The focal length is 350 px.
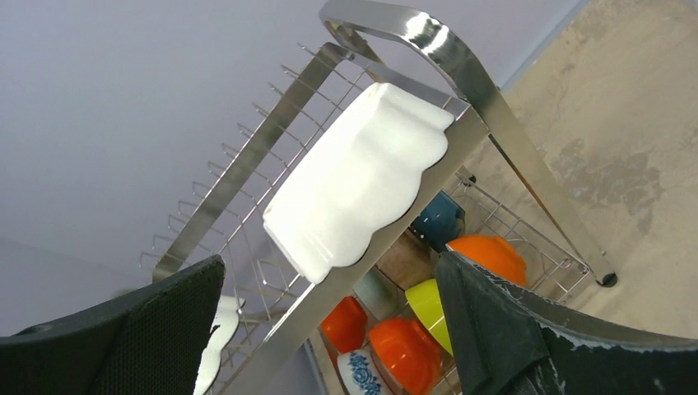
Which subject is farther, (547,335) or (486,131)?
(486,131)

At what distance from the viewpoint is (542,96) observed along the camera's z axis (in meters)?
0.61

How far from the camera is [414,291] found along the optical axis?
44.9cm

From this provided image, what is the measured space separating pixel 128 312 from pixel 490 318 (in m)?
0.09

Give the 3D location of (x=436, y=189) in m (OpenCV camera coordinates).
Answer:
(0.054, -0.007, 0.231)

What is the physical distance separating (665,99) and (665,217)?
17.6 centimetres

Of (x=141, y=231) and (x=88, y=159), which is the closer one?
(x=88, y=159)

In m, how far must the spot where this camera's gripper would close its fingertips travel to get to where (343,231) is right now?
0.03

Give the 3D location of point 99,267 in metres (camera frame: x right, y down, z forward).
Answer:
(-0.423, 0.109, 0.580)

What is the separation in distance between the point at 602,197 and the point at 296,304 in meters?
0.46

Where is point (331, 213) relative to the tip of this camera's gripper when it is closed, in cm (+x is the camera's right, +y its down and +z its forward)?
(-0.4, -1.9, 2.9)

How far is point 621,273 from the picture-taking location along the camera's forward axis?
428 mm

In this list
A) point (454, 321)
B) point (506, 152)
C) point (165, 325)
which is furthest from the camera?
point (506, 152)

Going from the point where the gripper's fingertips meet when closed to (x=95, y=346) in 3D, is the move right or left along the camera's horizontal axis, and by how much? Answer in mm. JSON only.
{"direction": "left", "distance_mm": 44}

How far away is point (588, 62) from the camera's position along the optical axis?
0.58 metres

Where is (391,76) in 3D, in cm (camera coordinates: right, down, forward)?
(3.3, -11.0, 31.3)

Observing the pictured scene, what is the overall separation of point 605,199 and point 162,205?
0.66 meters

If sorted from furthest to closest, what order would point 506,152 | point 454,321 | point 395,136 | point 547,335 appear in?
point 506,152, point 395,136, point 454,321, point 547,335

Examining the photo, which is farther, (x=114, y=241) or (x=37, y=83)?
(x=114, y=241)

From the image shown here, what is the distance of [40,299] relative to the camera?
468mm

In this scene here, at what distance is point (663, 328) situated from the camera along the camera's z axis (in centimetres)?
38.3

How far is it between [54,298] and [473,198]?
64.9cm

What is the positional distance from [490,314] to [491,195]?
0.54 metres

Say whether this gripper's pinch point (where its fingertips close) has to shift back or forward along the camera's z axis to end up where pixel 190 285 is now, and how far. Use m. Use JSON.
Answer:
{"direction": "back", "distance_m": 0.034}

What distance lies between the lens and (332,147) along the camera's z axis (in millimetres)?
184

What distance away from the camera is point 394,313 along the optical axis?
0.51 m

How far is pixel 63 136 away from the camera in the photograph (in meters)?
0.48
